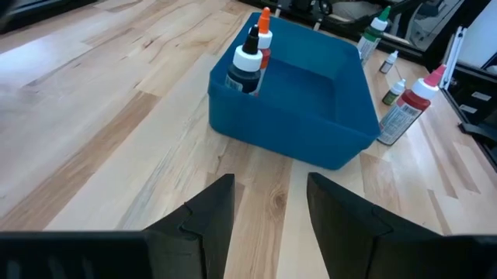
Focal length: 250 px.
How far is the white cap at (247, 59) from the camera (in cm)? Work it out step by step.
Real size ≈ 2.7 cm
Edge pixels: (234, 55), (261, 63)
Size in pixels = √((261 − 234)² + (63 − 55)²) = 28 px
Depth = focal length × real size ÷ size in pixels = 250 × 2.7 ÷ 28 = 24.1 cm
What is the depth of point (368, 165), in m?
0.324
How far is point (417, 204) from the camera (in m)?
0.297
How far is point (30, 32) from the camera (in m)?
0.344
